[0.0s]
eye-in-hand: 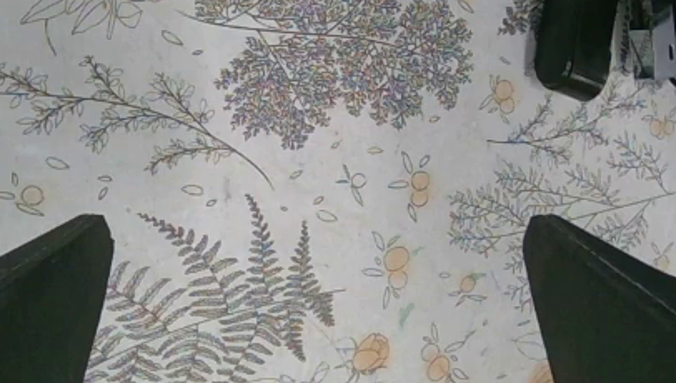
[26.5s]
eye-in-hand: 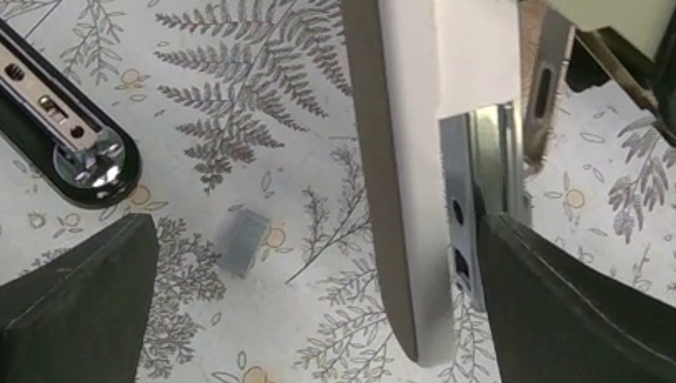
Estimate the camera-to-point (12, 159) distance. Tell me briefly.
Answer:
Close to 298 millimetres.
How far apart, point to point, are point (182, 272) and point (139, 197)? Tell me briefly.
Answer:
They're about 37 millimetres apart.
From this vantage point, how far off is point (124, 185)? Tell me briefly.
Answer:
That's 297 millimetres.
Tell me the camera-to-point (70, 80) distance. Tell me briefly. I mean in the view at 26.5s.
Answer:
The depth is 290 millimetres.
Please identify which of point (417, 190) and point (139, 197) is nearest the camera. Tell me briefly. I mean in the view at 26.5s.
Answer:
Point (417, 190), I think.
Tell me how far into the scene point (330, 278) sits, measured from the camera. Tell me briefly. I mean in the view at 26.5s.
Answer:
Point (330, 278) sits about 309 millimetres away.
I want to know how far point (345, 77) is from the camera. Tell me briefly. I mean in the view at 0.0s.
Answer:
Depth: 302 millimetres.
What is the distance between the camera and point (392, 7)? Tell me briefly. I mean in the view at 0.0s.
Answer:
Roughly 306 millimetres.
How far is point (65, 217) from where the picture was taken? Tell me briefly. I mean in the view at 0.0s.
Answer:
263 millimetres from the camera.
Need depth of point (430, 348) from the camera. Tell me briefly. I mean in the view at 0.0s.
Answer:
Close to 344 millimetres.
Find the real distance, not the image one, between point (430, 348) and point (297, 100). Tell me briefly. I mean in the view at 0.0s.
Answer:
Estimated: 136 millimetres.
